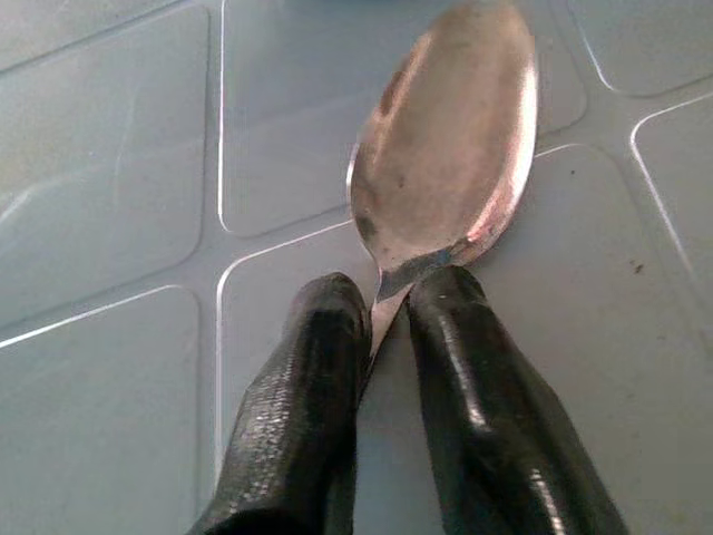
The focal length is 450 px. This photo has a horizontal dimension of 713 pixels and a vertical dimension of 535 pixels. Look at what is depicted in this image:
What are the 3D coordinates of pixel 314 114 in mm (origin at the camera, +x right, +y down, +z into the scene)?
(-12, -42, 127)

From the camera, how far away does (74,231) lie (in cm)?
13.1

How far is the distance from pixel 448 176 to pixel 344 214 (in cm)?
2.7

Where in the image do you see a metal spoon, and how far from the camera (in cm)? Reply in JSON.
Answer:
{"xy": [447, 167], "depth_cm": 10.8}

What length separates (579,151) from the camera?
0.346ft

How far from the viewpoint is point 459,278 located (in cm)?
9.5

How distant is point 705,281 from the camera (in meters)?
0.091

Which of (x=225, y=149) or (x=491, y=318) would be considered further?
(x=225, y=149)

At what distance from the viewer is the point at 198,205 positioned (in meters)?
0.125

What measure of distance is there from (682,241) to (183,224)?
0.120 metres

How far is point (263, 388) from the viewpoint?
0.065 metres

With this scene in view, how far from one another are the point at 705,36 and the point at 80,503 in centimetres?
18.1

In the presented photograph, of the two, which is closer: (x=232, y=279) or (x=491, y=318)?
(x=491, y=318)

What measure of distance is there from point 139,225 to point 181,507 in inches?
2.89

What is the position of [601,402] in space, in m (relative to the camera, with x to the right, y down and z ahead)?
(0.048, 0.027, 0.087)

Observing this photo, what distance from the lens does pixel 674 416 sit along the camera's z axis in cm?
8.4

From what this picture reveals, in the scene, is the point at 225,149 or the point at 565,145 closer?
the point at 565,145

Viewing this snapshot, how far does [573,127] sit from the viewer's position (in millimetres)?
108
